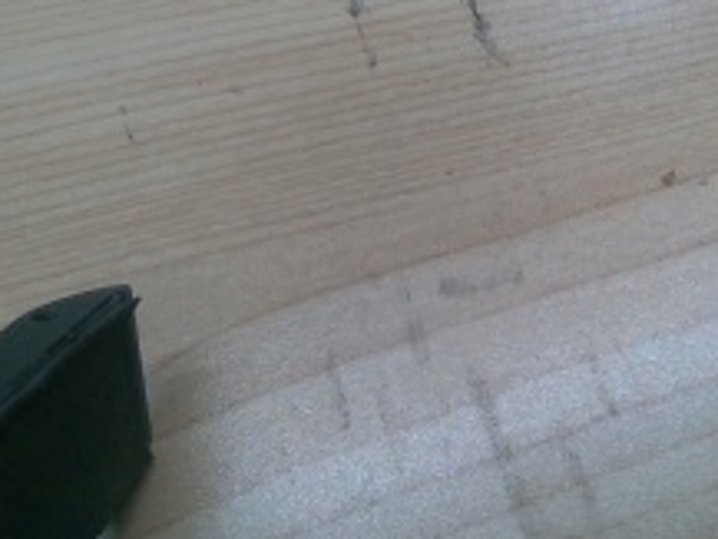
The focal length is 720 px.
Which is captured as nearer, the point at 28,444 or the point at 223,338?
the point at 28,444

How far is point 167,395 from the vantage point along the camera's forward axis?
0.104 meters

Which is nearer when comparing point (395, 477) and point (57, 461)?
point (57, 461)

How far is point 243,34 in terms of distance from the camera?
0.435 ft

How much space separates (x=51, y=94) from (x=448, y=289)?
0.256ft

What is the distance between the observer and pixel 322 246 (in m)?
0.112

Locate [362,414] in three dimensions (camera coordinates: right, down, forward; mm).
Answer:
(1, 20, 100)

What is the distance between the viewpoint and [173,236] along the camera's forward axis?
115 millimetres

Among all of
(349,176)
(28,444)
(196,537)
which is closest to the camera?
(28,444)

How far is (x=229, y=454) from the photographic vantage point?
0.325ft

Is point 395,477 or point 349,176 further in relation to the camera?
point 349,176

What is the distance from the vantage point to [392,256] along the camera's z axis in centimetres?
11.1

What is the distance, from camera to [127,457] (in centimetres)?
8.4

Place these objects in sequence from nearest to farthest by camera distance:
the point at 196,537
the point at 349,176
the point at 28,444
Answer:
1. the point at 28,444
2. the point at 196,537
3. the point at 349,176

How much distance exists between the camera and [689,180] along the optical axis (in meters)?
0.112

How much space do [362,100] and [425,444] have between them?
0.196 feet

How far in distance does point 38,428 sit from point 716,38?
0.123 meters

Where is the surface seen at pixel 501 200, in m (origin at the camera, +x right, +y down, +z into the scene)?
(0.023, -0.011, 0.113)

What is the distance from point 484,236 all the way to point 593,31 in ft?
0.156

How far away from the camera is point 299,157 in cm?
12.0

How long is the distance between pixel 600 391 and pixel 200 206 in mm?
68

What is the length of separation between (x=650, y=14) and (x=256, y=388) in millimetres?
97

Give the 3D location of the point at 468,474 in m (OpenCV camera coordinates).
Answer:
(0.015, 0.027, 0.095)
